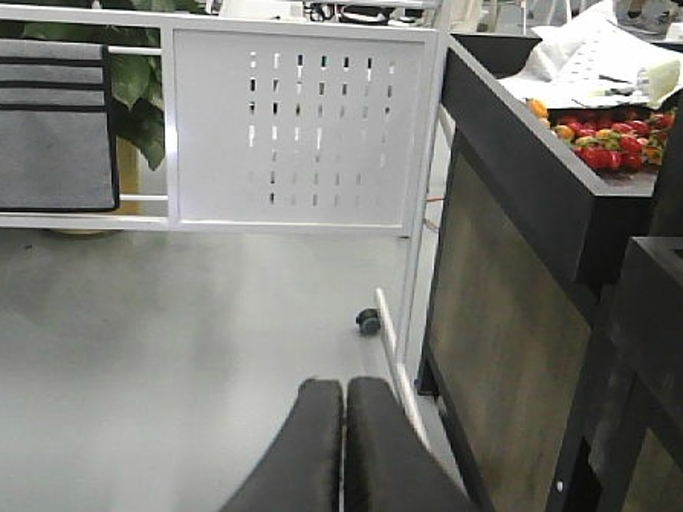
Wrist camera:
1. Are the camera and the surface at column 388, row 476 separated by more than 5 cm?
yes
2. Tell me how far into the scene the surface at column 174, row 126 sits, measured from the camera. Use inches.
49.8
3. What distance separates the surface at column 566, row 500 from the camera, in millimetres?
883
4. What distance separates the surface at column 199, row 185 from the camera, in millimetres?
1319
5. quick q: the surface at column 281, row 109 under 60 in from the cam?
yes
